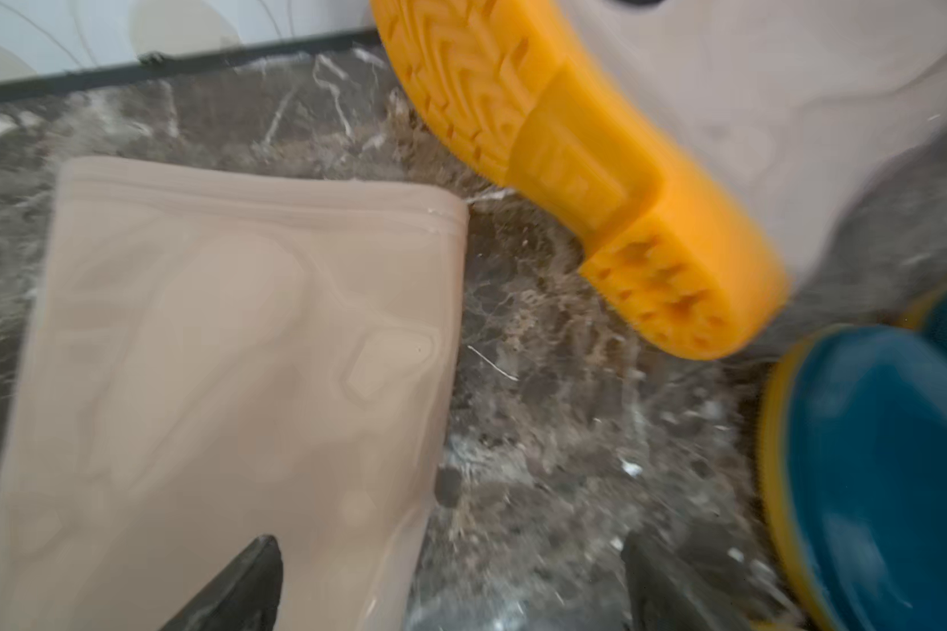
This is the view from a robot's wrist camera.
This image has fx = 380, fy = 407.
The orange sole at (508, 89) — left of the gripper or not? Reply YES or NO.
NO.
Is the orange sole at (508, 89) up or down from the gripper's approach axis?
You'd move up.
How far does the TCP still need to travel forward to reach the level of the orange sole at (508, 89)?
The orange sole at (508, 89) is 11.2 cm ahead.
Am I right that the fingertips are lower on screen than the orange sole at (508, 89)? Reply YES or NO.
YES.
